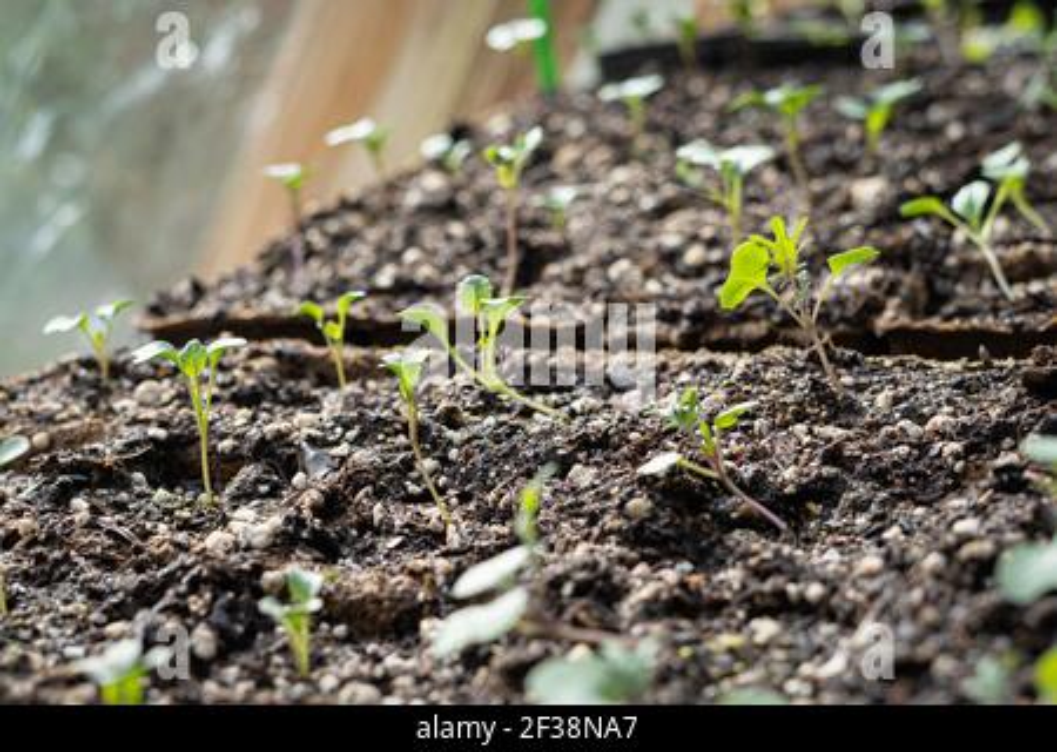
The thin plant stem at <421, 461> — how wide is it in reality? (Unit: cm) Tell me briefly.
Something like 0.2 centimeters.
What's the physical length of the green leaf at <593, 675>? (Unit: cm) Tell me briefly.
around 2.3 centimeters
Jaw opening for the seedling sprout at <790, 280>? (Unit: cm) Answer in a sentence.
My estimate is 4.2 centimeters.
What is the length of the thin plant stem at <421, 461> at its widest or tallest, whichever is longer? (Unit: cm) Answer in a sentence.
My estimate is 3.2 centimeters.
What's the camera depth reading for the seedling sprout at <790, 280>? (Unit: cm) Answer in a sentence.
The depth is 56.4 centimeters.
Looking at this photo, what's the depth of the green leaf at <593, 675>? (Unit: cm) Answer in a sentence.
I'd say 40.2 centimeters.
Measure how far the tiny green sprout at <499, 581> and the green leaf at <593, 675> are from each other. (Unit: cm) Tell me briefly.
Around 5.3 centimeters.
